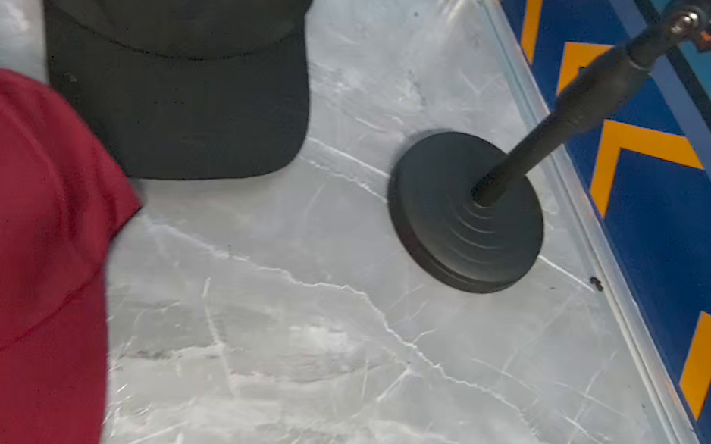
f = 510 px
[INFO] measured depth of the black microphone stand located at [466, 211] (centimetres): 36.3
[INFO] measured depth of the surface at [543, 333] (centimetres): 36.8
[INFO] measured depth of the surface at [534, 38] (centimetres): 55.5
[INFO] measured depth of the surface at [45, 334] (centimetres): 23.0
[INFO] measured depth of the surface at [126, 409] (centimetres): 25.2
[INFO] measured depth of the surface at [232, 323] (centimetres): 29.2
